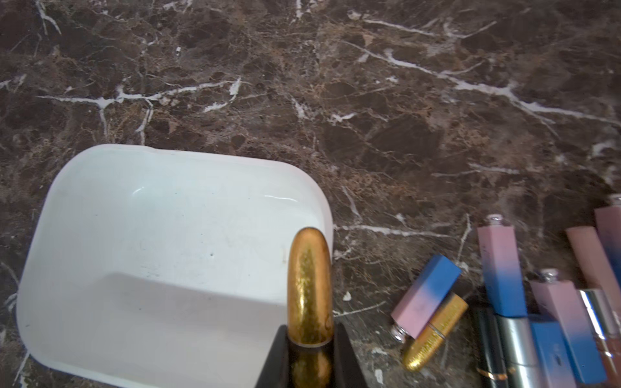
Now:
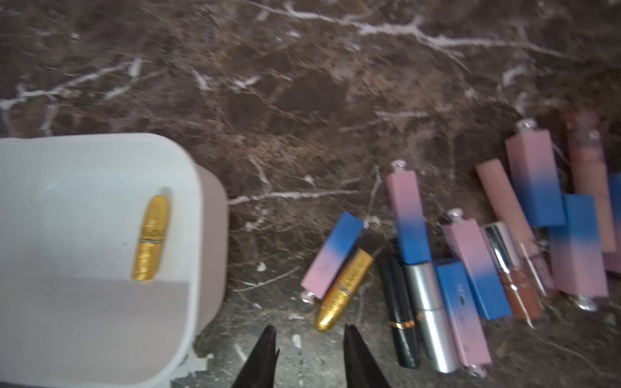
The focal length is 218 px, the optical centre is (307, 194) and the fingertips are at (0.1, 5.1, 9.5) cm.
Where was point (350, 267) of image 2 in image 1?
[444, 311]
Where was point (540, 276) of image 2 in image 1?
out of view
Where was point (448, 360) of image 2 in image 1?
out of view
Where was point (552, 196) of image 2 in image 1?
out of view
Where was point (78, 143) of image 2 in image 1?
[209, 161]
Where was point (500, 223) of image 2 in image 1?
[597, 290]
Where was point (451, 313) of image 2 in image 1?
[546, 371]
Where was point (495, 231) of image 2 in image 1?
[590, 296]
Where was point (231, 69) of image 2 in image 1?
[329, 103]
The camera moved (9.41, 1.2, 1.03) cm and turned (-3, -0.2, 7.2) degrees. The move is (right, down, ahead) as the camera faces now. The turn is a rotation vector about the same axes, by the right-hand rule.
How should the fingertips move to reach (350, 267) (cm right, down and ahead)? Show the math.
Same point in image 1: (444, 311)
Lens distortion: small
Without the rotation = (444, 311) rotated by (3, 0.2, -7.2) degrees = (454, 279)
Disparity in x = 454 − 350 = 104 px
Pixels from centre = 454 − 307 = 147 px
Depth = (focal length × move right − pixels from centre × move ahead) / disparity = (218 × 9.41 − 147 × 1.03) / 104 = (2051.38 − 151.41) / 104 = 1899.97 / 104 = 18.3 cm
Right of the camera ≈ 3.5 cm
Down from the camera ≈ 5.7 cm
Offset = (right, down, depth) − fingertips = (3.5, 5.7, 18.3) − (0.1, 5.1, 9.5) = (3.4, 0.6, 8.8) cm
If I closed now, would that point be between the fingertips? no
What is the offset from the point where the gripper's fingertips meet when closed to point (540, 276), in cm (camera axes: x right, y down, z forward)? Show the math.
Same point in image 1: out of view, so can't triangulate
Estimated depth ≈ 16.5 cm
Right of the camera ≈ 17.7 cm
Down from the camera ≈ 5.8 cm
Offset = (right, down, depth) − fingertips = (17.7, 5.8, 16.5) − (0.1, 5.1, 9.5) = (17.6, 0.7, 7.0) cm
If I closed now, would that point be between the fingertips? no
